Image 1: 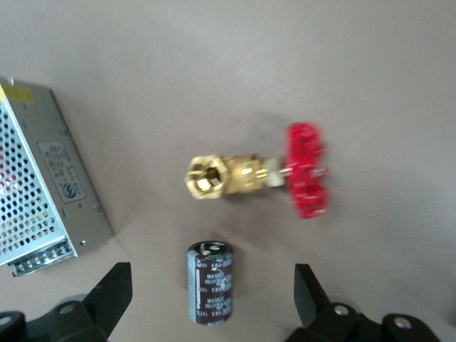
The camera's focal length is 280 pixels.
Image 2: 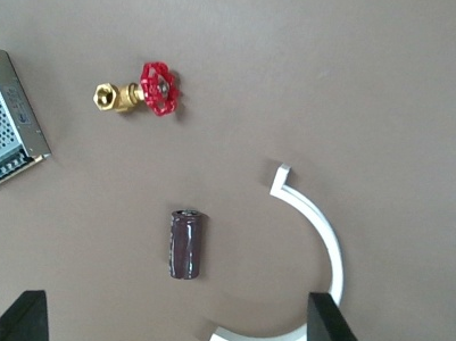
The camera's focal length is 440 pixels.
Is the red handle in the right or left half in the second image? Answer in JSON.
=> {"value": "left"}
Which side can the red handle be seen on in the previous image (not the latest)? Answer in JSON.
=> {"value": "right"}
